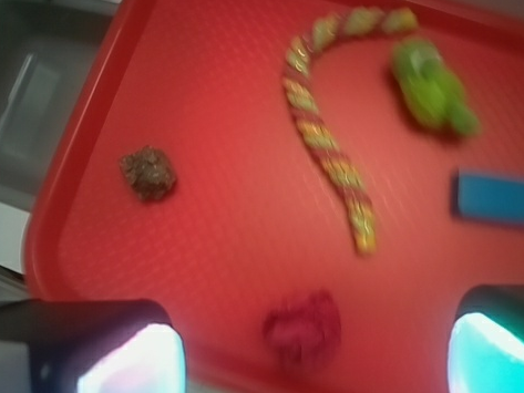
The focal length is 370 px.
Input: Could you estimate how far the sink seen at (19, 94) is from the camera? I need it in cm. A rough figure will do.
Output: 28 cm.
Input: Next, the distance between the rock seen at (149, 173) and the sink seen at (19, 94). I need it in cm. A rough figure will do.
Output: 16 cm.
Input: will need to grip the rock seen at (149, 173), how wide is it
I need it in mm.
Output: 30 mm.
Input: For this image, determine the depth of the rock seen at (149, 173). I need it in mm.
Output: 238 mm.
